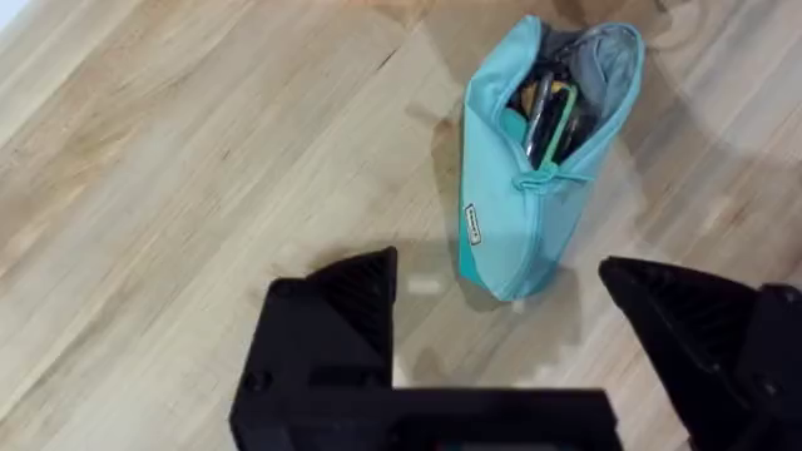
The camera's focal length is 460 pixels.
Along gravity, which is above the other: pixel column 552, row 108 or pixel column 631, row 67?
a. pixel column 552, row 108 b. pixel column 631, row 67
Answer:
b. pixel column 631, row 67
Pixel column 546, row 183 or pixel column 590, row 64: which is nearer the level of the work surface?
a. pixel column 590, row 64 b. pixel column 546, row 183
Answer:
a. pixel column 590, row 64
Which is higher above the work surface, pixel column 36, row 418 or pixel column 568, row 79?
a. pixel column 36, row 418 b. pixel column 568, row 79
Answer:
b. pixel column 568, row 79
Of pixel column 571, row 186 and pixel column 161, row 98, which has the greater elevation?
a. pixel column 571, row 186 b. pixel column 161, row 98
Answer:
a. pixel column 571, row 186
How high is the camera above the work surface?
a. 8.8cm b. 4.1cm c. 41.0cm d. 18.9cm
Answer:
c. 41.0cm
